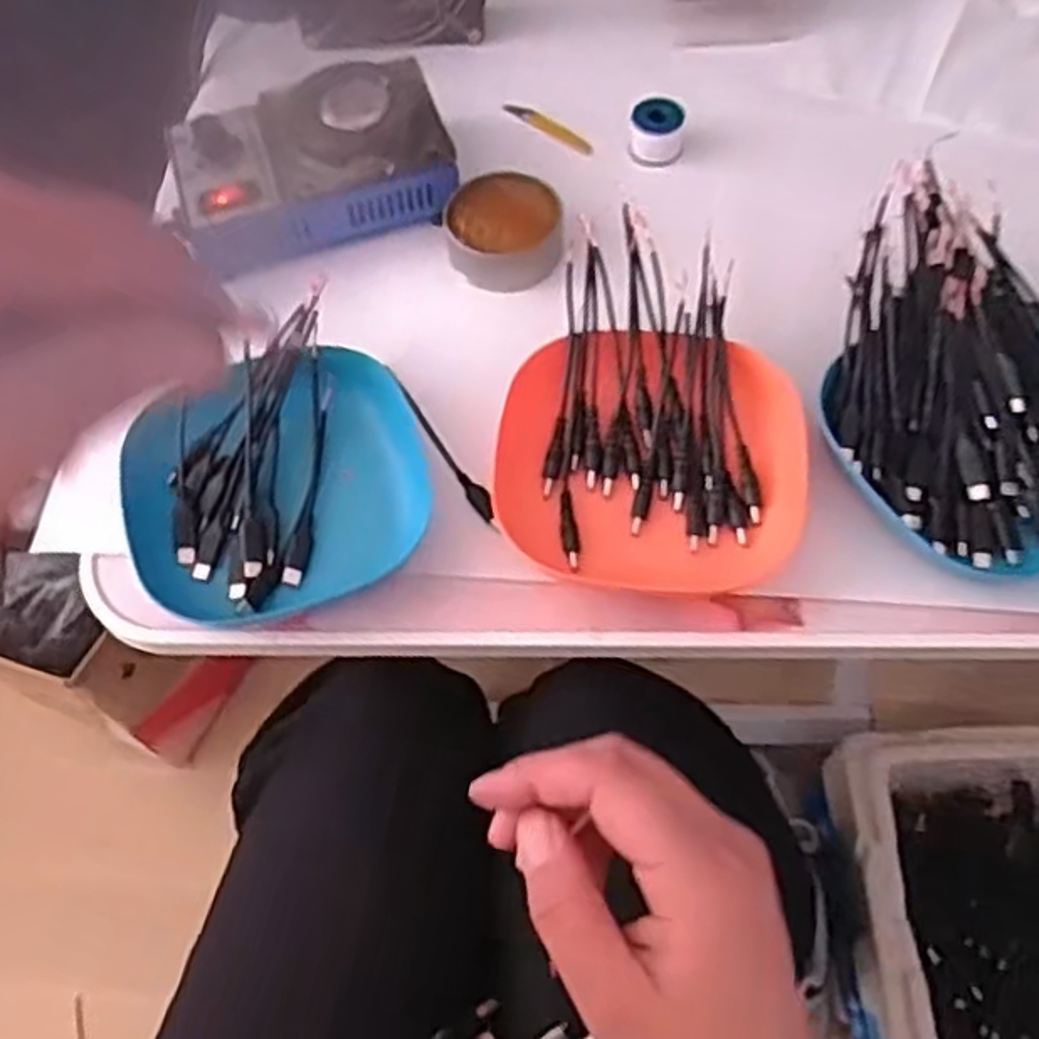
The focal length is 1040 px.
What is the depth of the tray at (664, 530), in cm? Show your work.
Edge pixels: (492, 465), (809, 465)
Physical span: about 15.0 cm
Span in the image = 809 - 492 = 317 px
Distance = focal length * physical span / span in the image = 1040 * 15.0 / 317 = 49.2 cm
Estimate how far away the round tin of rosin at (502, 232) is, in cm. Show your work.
Edge pixels: (502, 171), (502, 293)
Physical span: about 6.7 cm
Span in the image = 293 - 171 = 122 px
Distance = focal length * physical span / span in the image = 1040 * 6.7 / 122 = 57.1 cm
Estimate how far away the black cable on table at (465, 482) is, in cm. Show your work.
Edge pixels: (397, 381), (493, 520)
Physical span: about 8.3 cm
Span in the image = sqrt((493 - 397)^2 + (520 - 381)^2) = 169 px
Distance = focal length * physical span / span in the image = 1040 * 8.3 / 169 = 51.1 cm
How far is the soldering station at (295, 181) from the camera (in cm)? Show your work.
Edge pixels: (177, 222), (453, 143)
Physical span: about 15.9 cm
Span in the image = sqrt((453 - 177)^2 + (222 - 143)^2) = 287 px
Distance = focal length * physical span / span in the image = 1040 * 15.9 / 287 = 57.6 cm
